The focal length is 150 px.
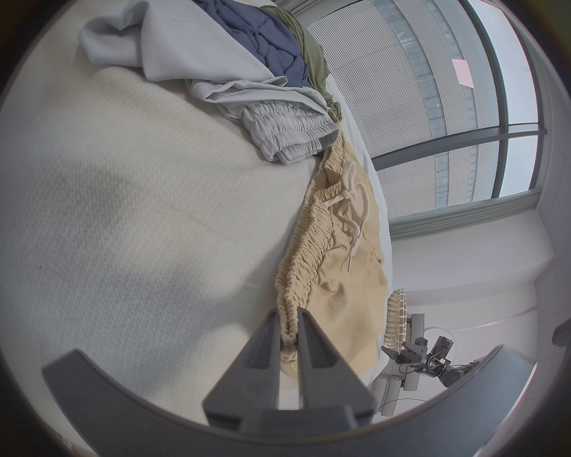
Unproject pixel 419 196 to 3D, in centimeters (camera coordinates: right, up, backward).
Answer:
(156.4, 38.0, -143.6)

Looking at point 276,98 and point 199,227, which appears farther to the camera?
point 276,98

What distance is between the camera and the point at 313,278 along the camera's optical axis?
11.1 centimetres

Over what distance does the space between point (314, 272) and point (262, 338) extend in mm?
63

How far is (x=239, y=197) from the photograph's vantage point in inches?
3.58

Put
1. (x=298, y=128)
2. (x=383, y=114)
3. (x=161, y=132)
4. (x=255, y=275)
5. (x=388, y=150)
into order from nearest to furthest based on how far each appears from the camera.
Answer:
(x=161, y=132) < (x=255, y=275) < (x=298, y=128) < (x=383, y=114) < (x=388, y=150)

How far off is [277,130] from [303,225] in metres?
0.08

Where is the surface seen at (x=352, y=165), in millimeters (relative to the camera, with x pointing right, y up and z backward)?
(73, 70, -154)

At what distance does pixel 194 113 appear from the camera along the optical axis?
7.0cm

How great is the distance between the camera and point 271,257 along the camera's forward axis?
103mm

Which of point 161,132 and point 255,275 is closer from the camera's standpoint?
point 161,132

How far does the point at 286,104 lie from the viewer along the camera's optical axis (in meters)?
0.11

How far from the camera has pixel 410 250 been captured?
1687 mm

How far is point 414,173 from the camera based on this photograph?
1275 millimetres

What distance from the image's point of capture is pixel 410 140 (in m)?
1.10

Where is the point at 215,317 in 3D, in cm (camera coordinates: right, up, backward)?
(-3.5, -4.5, -6.7)

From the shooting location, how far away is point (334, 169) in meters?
0.17

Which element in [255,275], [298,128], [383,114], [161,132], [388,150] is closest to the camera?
[161,132]

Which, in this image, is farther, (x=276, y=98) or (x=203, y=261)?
(x=276, y=98)

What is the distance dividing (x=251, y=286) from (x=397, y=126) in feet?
5.71

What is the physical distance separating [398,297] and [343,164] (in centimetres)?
58.1

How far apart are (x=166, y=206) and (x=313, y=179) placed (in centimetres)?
14.2

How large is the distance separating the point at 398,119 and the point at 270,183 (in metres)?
1.67
